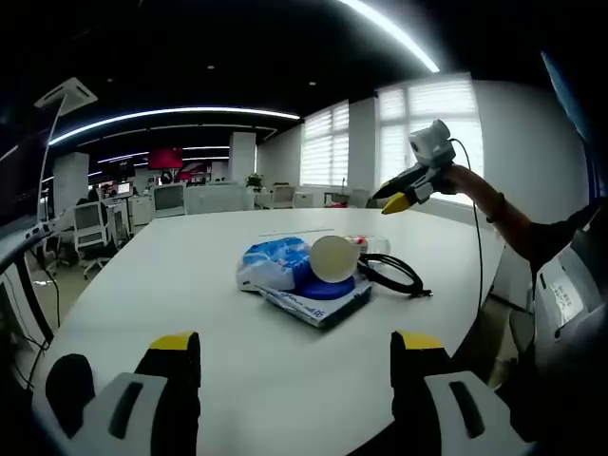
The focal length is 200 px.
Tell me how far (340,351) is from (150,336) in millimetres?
219

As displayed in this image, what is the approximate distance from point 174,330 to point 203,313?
0.163ft

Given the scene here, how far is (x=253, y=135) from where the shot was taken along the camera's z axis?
5457 mm

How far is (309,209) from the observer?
133.0cm

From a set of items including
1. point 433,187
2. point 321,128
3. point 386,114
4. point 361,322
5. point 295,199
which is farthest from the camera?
point 321,128

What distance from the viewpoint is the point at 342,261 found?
0.973 feet

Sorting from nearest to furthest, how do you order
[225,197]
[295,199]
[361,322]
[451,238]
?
1. [361,322]
2. [451,238]
3. [225,197]
4. [295,199]

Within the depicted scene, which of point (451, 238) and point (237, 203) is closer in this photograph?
point (451, 238)

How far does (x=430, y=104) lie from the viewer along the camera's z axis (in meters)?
1.742

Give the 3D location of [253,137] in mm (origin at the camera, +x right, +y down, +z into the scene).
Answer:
(-1443, -3185, 5486)

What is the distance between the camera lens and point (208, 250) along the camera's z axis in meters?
0.477

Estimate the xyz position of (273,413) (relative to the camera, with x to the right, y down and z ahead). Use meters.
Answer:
(-0.021, 0.134, 0.113)

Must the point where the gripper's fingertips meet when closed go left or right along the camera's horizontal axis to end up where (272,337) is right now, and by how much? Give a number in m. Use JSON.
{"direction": "left", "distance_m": 0.029}

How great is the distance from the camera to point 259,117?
447.3cm

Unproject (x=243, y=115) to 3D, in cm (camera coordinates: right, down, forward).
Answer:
(-142.6, -317.1, 422.9)

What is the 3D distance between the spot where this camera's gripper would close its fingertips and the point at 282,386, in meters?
0.078

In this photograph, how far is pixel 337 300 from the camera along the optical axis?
0.254 meters

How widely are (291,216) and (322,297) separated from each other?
2.614 feet

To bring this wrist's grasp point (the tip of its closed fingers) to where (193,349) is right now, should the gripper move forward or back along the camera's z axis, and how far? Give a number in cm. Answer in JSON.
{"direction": "back", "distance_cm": 4.3}

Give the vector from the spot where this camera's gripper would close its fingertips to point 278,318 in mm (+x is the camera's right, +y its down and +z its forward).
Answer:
(-24, 47, 116)

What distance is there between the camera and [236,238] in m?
0.586

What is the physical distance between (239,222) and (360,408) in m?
0.814

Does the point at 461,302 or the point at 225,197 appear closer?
the point at 461,302

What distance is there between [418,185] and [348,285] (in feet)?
0.658

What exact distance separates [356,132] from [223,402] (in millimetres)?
3701

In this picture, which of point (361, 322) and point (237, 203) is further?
point (237, 203)

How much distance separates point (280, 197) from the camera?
3443mm
